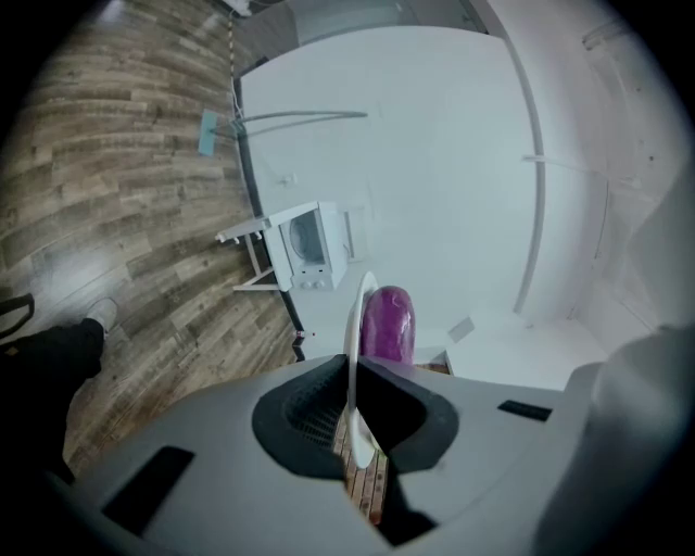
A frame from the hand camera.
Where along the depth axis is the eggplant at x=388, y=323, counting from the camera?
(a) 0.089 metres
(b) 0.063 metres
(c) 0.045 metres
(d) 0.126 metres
d
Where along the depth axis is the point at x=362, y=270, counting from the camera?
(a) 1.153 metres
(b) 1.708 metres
a
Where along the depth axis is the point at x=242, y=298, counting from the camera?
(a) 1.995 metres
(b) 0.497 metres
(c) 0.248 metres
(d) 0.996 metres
d
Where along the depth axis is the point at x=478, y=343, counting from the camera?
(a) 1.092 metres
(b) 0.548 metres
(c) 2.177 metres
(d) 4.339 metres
a
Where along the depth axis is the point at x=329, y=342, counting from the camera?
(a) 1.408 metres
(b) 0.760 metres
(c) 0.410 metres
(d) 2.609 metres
a
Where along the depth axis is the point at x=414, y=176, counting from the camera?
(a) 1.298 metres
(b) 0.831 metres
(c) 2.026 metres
b
